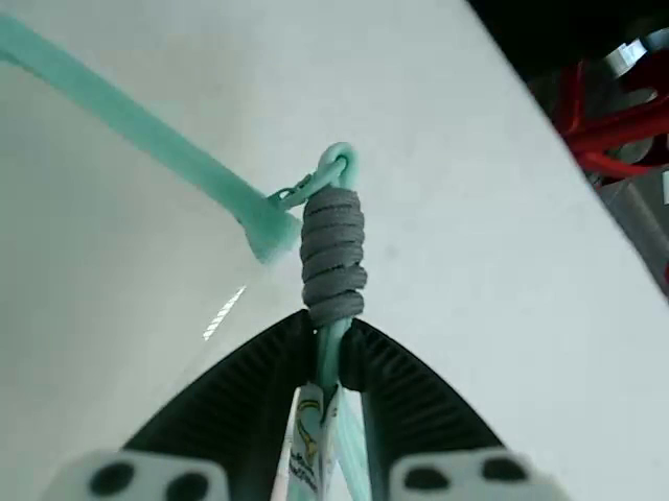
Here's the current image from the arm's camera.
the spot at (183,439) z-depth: 85 mm
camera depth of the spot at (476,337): 310 mm
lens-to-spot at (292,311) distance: 260 mm
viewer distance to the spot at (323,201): 133 mm
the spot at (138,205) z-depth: 224 mm
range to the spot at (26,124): 207 mm
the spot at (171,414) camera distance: 91 mm
